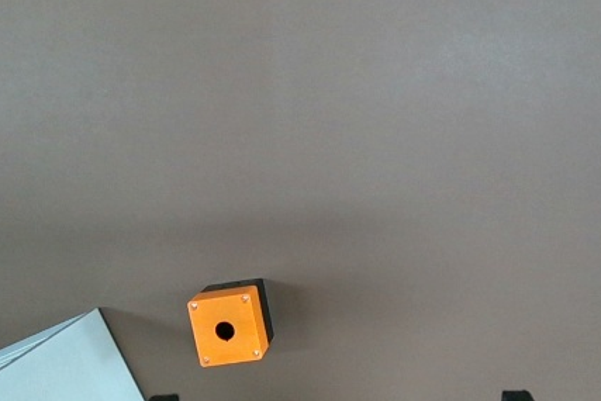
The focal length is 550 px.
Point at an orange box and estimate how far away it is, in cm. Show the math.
Location: (228, 313)
Opposite edges: (224, 285), (238, 362)
Apparent span = sqrt((238 - 224)**2 + (362 - 285)**2) = 78 px
True span ~ 8.9 cm
Depth = focal length * true span / apparent span = 550 * 8.9 / 78 = 62.8 cm
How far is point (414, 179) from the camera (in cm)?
63.3
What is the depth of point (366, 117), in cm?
62.5
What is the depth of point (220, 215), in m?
0.649
